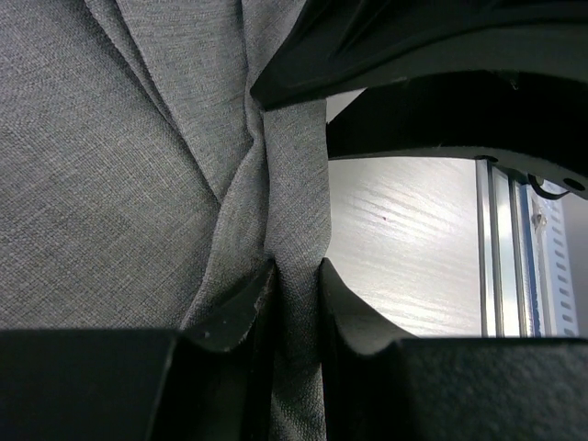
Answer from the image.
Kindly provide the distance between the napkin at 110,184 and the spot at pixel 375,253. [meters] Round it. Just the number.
0.13
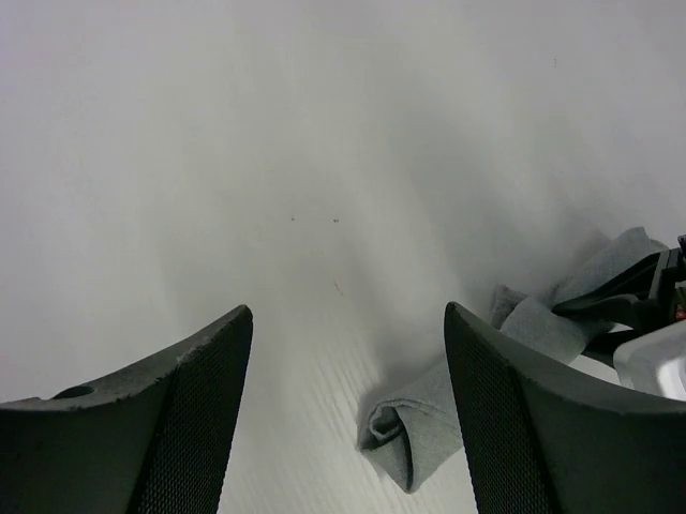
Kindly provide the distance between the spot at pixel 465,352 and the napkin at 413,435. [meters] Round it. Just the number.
0.15
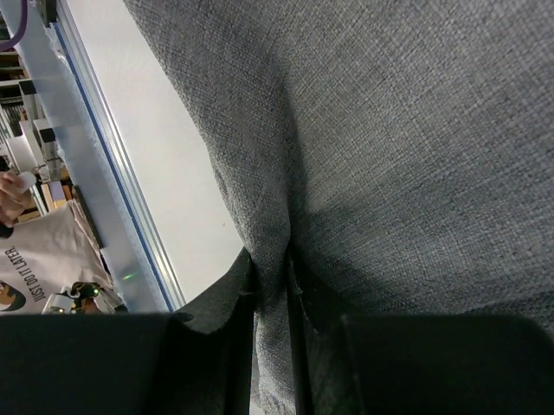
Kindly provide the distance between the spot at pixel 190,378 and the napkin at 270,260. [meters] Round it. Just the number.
0.08
